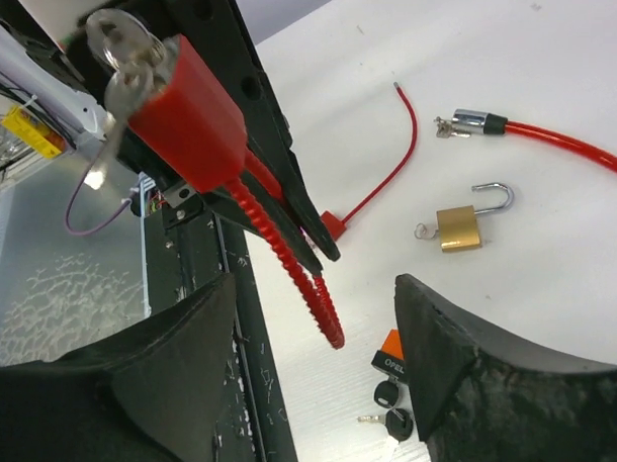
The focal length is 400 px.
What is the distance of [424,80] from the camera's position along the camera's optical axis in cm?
55.3

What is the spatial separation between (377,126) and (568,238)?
0.28m

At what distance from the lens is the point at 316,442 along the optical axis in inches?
15.28

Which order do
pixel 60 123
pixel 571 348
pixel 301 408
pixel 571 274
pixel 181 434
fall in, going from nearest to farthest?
pixel 181 434 < pixel 571 348 < pixel 571 274 < pixel 301 408 < pixel 60 123

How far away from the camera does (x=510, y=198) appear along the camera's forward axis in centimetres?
41.9

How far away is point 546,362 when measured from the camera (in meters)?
0.07

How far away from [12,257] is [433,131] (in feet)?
2.56

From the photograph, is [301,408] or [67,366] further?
[301,408]

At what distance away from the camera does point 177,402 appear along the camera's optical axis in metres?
0.09

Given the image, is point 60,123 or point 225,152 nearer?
point 225,152

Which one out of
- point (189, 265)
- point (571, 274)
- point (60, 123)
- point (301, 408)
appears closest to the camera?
point (571, 274)

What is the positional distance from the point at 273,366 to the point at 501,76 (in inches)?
18.22

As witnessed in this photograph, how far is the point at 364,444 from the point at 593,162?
1.221 ft

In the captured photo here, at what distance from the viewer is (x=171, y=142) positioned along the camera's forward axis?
97 millimetres

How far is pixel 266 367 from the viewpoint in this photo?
18.20 inches

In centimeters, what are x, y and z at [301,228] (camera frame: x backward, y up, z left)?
(-17.5, 0.1, 0.3)

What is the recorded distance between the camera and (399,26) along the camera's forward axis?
0.63 m

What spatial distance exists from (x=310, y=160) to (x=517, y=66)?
0.30 metres

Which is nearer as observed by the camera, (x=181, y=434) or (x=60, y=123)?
(x=181, y=434)

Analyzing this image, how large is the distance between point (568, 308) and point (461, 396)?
1.135 feet

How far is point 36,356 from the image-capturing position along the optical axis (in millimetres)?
599

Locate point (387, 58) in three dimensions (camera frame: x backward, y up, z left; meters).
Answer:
(-0.603, 0.264, -0.121)

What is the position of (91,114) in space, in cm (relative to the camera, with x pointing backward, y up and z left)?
(-50.1, 14.6, 27.2)
